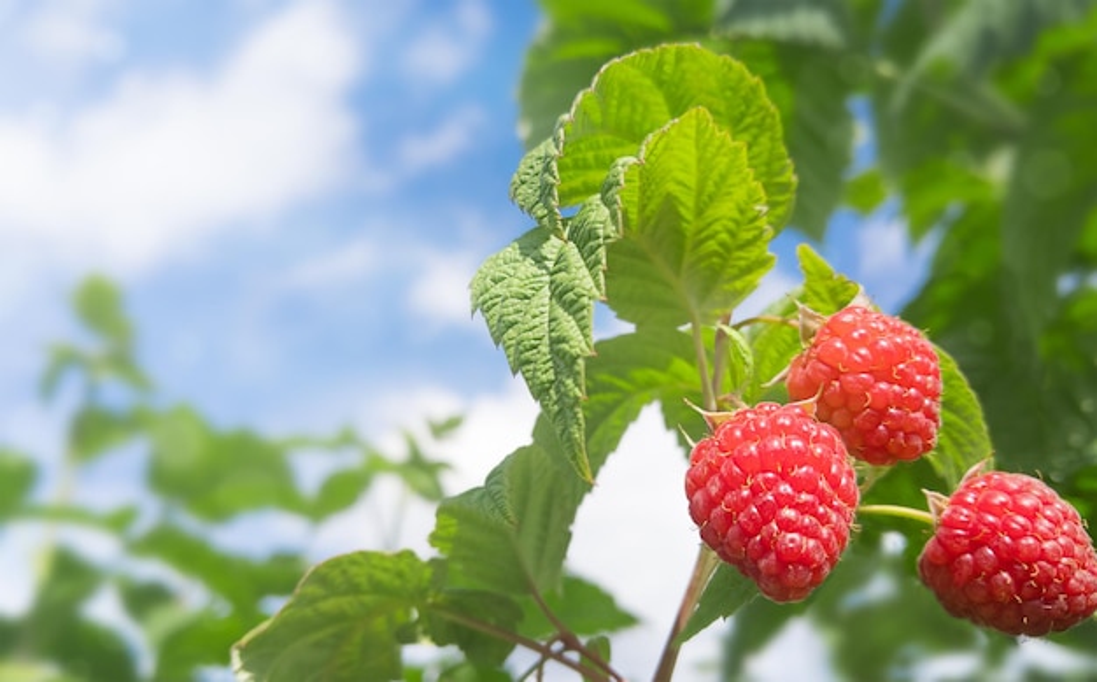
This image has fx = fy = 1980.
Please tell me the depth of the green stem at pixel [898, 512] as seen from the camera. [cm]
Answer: The green stem at pixel [898, 512] sits about 23.8 centimeters away.
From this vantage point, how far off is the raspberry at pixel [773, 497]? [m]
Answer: Somewhere near 0.224 meters.
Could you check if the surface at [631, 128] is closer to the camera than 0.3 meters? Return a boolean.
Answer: true
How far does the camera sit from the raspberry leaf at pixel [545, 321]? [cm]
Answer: Approximately 21.8 centimeters.
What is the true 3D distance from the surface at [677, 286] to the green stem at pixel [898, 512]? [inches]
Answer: They're about 1.5 inches apart.
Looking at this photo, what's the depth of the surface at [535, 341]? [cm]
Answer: I'd say 21.7 centimeters.
